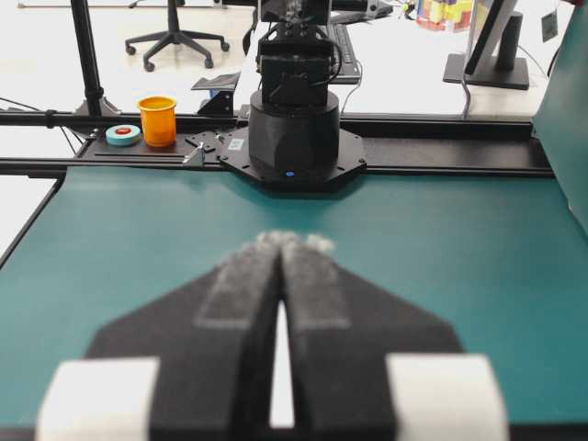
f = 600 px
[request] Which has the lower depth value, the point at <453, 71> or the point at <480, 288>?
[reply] point at <480, 288>
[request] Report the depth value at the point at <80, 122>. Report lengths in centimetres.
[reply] 95.2
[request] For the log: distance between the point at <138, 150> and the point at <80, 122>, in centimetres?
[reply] 13.8
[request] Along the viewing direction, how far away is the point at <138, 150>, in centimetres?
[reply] 88.6
